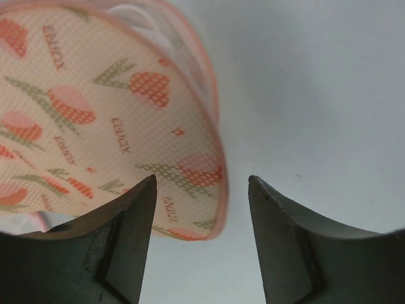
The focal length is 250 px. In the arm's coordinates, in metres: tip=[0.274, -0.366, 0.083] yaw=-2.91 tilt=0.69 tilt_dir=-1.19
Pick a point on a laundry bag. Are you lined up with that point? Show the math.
Laundry bag: at (95, 120)
Where the gripper would land, going straight down: (202, 181)
Error right in the image ~ -0.064 m
Error up in the image ~ 0.039 m
Image right, in the arm's axes = (cos(yaw), sin(yaw)) = (cos(-2.91), sin(-2.91)) = (-0.973, -0.230)
Image up, in the arm's axes = (-sin(yaw), cos(yaw)) = (0.230, -0.973)
Move = error right * image right + error up * image up = -0.064 * (-0.973, -0.230) + 0.039 * (0.230, -0.973) = (0.071, -0.023) m
Goal = tip + move = (0.274, -0.366) + (0.071, -0.023) = (0.345, -0.389) m
Distance to move = sqrt(0.071**2 + (-0.023)**2) = 0.075 m
Lined up (within 0.02 m)? 0.075 >= 0.02, so no
